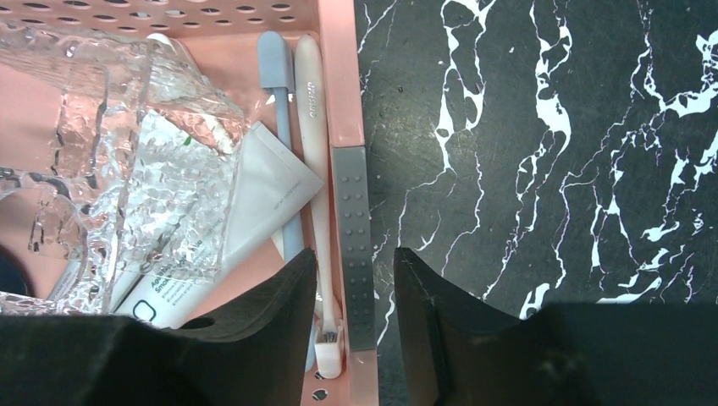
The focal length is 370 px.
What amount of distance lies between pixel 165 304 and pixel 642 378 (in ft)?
0.69

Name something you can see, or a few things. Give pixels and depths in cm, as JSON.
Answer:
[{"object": "flat-ended tube", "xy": [262, 186], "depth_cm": 19.1}, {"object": "pink perforated basket", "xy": [339, 68], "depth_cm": 11.8}]

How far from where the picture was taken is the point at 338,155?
12.4 cm

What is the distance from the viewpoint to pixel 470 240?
223mm

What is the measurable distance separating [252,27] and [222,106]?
4.3 centimetres

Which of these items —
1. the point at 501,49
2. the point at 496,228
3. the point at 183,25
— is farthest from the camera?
the point at 496,228

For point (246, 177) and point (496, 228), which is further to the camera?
point (496, 228)

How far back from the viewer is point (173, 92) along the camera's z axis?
177 millimetres

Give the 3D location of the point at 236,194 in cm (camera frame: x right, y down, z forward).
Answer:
(-6.5, -0.6, 19.3)

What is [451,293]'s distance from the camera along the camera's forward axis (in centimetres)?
9.3

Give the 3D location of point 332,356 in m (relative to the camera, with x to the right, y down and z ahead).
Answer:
(-0.015, 0.084, 0.206)

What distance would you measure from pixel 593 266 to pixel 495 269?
2.49 inches

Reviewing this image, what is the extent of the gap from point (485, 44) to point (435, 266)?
5.12 inches

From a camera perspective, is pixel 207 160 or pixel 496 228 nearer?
pixel 207 160

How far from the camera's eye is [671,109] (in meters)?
0.21

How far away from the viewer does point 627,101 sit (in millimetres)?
207

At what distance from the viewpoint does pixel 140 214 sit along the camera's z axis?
0.19 meters

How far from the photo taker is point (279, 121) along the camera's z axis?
7.51 inches
